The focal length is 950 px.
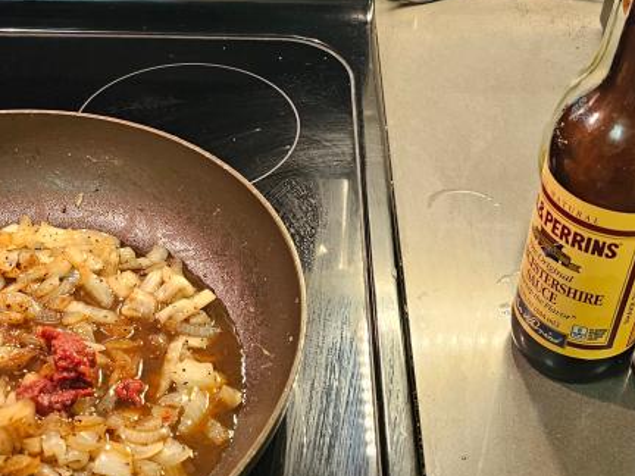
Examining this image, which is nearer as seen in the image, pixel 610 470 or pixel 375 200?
pixel 610 470

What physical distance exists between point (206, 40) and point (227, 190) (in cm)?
27

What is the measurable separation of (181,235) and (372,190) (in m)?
0.17

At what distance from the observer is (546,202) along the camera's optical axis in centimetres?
61

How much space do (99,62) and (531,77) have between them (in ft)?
1.48

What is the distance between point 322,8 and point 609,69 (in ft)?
1.62

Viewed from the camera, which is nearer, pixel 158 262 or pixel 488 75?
pixel 158 262

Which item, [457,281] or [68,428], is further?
[457,281]

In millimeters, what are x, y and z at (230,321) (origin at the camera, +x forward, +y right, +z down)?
(754, -69, 66)

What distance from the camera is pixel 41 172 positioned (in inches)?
34.0

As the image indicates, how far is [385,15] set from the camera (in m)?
1.11

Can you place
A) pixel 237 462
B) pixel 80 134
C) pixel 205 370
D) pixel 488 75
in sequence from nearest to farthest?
pixel 237 462 < pixel 205 370 < pixel 80 134 < pixel 488 75

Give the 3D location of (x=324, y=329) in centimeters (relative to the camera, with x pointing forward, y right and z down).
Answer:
(70, 1, 7)

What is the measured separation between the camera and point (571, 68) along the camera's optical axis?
103 centimetres

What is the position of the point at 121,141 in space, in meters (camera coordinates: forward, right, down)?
(0.84, -0.17, -0.08)

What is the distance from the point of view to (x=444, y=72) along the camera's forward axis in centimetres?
101

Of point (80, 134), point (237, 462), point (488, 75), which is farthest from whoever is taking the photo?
point (488, 75)

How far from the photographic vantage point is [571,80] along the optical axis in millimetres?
997

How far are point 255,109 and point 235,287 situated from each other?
0.22 metres

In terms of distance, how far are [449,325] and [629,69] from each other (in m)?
0.25

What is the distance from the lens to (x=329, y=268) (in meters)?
0.76

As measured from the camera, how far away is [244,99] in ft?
3.07

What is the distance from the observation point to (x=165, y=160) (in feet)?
2.72
